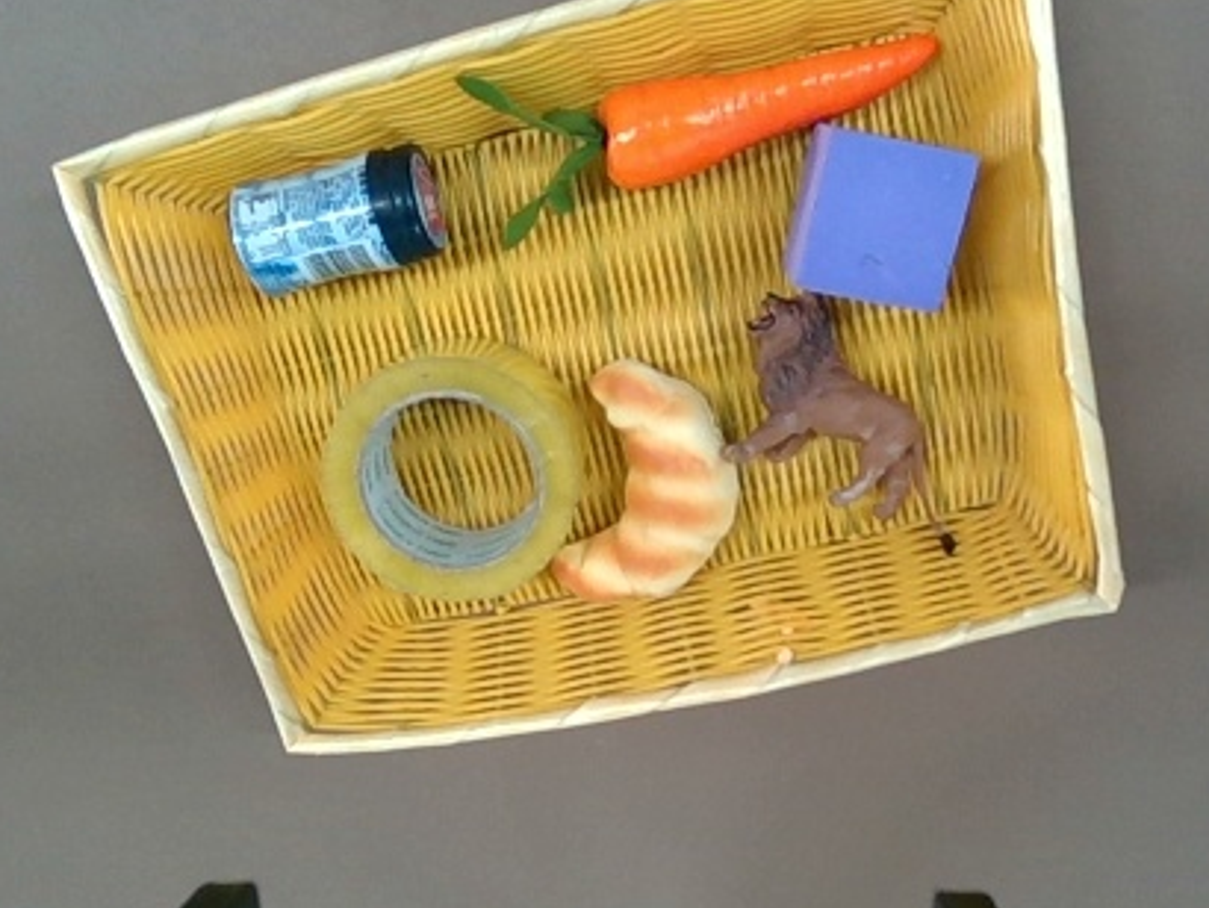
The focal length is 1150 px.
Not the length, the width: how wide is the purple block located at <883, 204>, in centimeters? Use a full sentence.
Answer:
Edge to edge, the purple block located at <883, 204> spans 6.4 cm.
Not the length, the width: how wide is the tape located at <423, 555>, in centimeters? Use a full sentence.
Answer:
Edge to edge, the tape located at <423, 555> spans 11.2 cm.
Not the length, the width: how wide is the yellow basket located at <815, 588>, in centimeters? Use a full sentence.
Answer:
Edge to edge, the yellow basket located at <815, 588> spans 38.0 cm.
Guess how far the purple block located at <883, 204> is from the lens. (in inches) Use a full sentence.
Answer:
The camera sees the purple block located at <883, 204> at a depth of 17.4 in.
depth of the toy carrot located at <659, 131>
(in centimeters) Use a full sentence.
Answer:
The depth of the toy carrot located at <659, 131> is 45.6 cm.
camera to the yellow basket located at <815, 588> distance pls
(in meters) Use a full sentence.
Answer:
From the lens, the yellow basket located at <815, 588> is about 0.530 m away.
